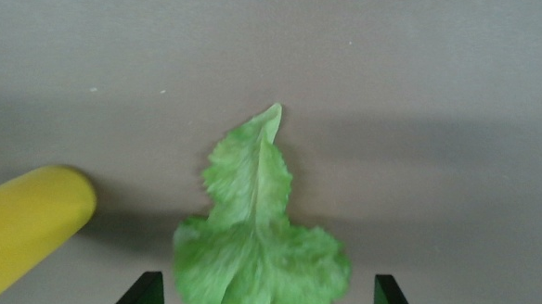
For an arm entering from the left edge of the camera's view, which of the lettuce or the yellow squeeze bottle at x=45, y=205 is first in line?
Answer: the yellow squeeze bottle
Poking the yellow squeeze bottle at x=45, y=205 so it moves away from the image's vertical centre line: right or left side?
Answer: right
